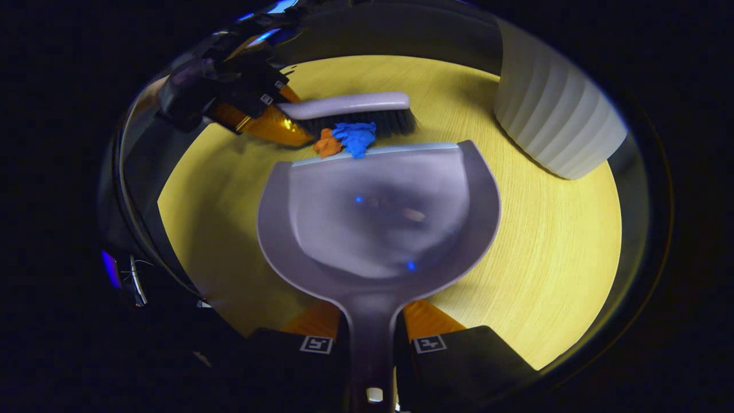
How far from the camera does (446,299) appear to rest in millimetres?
129

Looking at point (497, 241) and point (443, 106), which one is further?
point (443, 106)

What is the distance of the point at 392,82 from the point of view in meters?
0.271

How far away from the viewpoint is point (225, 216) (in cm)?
21.9

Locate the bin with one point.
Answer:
(554,114)

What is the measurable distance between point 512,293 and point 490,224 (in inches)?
3.57

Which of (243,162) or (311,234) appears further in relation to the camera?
(243,162)

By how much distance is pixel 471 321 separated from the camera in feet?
0.370

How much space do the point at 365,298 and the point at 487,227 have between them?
10.2 centimetres

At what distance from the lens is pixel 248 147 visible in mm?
268

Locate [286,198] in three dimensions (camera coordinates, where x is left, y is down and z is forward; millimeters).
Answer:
(85, -10, 184)

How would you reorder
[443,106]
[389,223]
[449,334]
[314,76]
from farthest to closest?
1. [314,76]
2. [443,106]
3. [389,223]
4. [449,334]

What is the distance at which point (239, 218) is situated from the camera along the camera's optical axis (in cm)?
21.1

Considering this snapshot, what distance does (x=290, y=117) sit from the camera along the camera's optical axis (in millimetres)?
170

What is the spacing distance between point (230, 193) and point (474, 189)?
324 mm

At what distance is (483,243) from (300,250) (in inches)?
6.09

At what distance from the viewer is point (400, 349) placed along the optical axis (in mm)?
60

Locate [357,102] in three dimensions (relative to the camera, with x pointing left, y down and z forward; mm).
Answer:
(9, -118, 157)
